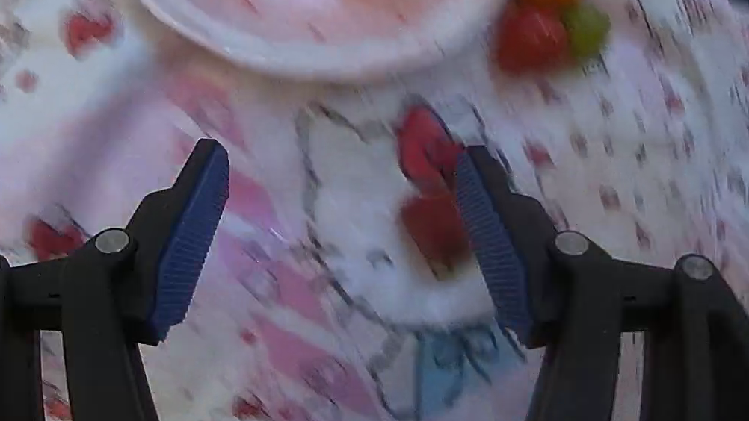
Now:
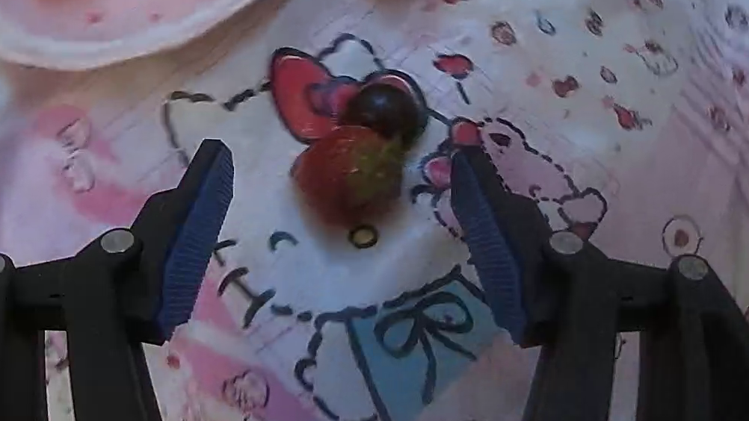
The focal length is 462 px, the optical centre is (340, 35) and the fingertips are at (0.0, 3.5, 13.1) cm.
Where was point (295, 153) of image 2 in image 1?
[405, 192]
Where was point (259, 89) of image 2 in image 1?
[391, 130]
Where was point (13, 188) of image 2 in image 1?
[127, 145]
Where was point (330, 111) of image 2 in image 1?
[440, 166]
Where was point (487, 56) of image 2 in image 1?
[562, 155]
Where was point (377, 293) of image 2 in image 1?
[444, 317]
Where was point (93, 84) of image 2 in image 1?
[240, 73]
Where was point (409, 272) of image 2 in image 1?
[467, 306]
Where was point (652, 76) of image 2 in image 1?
[667, 211]
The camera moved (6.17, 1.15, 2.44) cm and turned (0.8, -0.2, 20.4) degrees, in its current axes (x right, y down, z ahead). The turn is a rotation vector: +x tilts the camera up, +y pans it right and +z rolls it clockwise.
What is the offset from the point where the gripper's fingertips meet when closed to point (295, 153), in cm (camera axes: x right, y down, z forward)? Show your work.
Same point in image 1: (405, 192)
Lens distortion: small
Without the rotation = (405, 192) rotated by (-0.8, 0.2, -20.4) degrees = (459, 166)
Disparity in x = 459 − 295 = 164 px
Pixels from centre = 459 − 340 = 119 px
Depth = (focal length × move right − pixels from centre × move ahead) / disparity = (462 × 6.17 − 119 × 2.44) / 164 = (2850.54 − 290.36) / 164 = 2560.18 / 164 = 15.6 cm
Right of the camera = (x − centre x) × depth / focal length = (295 − 340) × 15.6 / 462 = -1.5 cm
Down from the camera = (y − centre y) × depth / focal length = (153 − 35) × 15.6 / 462 = 4.0 cm
Offset = (right, down, depth) − fingertips = (-1.5, 4.0, 15.6) − (0.0, 3.5, 13.1) = (-1.5, 0.5, 2.5) cm
Between the fingers? no
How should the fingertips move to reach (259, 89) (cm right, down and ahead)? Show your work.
Same point in image 1: (391, 130)
Lens distortion: small
Without the rotation = (391, 130) rotated by (-0.8, 0.2, -20.4) degrees = (424, 113)
Disparity in x = 424 − 259 = 165 px
Pixels from centre = 424 − 340 = 84 px
Depth = (focal length × move right − pixels from centre × move ahead) / disparity = (462 × 6.17 − 84 × 2.44) / 165 = (2850.54 − 204.96) / 165 = 2645.58 / 165 = 16.0 cm
Right of the camera = (x − centre x) × depth / focal length = (259 − 340) × 16.0 / 462 = -2.8 cm
Down from the camera = (y − centre y) × depth / focal length = (89 − 35) × 16.0 / 462 = 1.9 cm
Offset = (right, down, depth) − fingertips = (-2.8, 1.9, 16.0) − (0.0, 3.5, 13.1) = (-2.8, -1.6, 2.9) cm
Between the fingers? no
